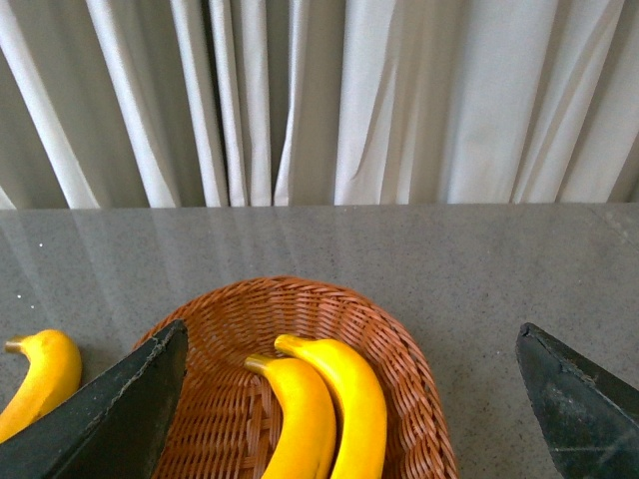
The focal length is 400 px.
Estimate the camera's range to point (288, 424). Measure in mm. The depth is 281 mm.
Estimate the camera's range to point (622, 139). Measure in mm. The depth is 578 mm.
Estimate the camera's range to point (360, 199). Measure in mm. The depth is 648 mm.
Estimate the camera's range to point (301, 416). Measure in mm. The depth is 282 mm.
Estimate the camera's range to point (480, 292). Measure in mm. The depth is 471 mm.
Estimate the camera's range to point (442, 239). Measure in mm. The depth is 571 mm.
